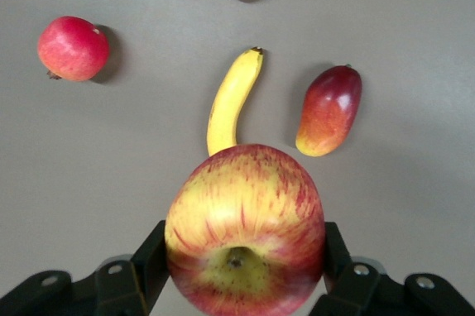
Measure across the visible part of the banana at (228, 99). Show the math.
Real span ≈ 3.7 cm
Endpoints: (216, 95), (243, 105)
Span in the image = √((243 − 216)² + (105 − 95)²) = 29 px
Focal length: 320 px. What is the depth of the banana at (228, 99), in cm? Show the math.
Depth = focal length × real span ÷ span in the image = 320 × 3.7 ÷ 29 = 40.8 cm
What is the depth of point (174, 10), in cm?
42.7
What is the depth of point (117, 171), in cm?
47.9
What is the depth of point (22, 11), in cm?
44.4
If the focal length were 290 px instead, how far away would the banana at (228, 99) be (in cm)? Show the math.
Depth = focal length × real span ÷ span in the image = 290 × 3.7 ÷ 29 = 37.0 cm
